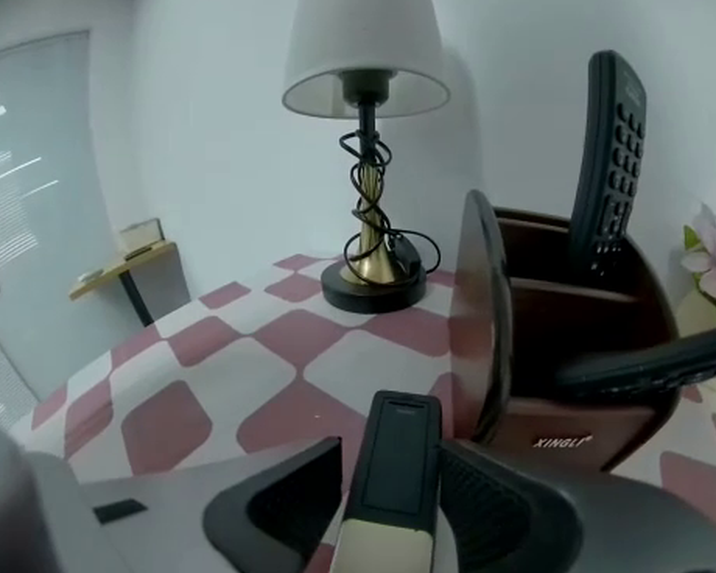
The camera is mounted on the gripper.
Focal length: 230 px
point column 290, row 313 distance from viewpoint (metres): 0.258
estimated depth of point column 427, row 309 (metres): 0.244
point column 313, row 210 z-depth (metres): 0.444
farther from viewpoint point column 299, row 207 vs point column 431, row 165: point column 299, row 207
